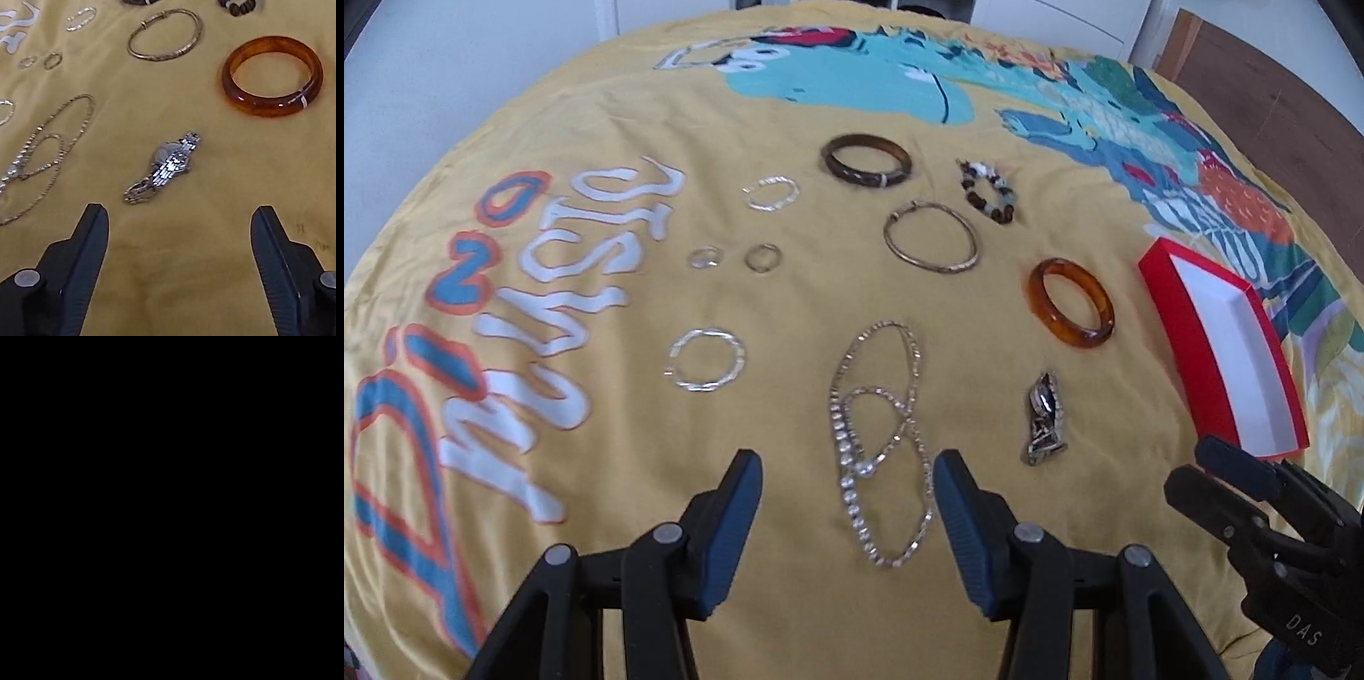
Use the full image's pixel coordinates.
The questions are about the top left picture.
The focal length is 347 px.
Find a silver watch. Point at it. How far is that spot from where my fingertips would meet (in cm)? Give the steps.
Where the fingertips would meet: at (182, 220), depth ≈ 12.9 cm
Silver watch: at (164, 169), depth ≈ 21.2 cm
Forward = object depth − fingertip depth = 21.2 − 12.9 = 8.3 cm
Right of the fingertips ≈ -1.1 cm
Down from the fingertips ≈ -1.0 cm
Distance = √(forward² + right² + down²) = √(8.3² + (-1.1)² + (-1.0)²) = 8.4 cm
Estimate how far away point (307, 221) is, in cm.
16.8
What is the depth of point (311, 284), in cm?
7.4
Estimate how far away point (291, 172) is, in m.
0.189
